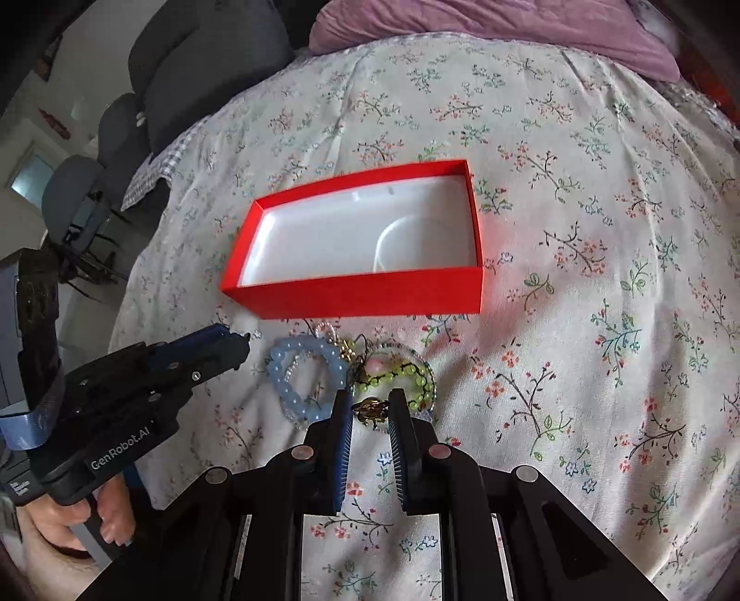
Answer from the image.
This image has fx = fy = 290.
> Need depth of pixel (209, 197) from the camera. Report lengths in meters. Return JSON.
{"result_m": 0.393}
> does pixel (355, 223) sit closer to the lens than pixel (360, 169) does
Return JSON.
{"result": true}
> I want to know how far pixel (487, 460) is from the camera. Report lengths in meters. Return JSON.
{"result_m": 0.146}
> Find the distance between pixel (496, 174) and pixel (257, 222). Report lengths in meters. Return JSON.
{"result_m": 0.212}
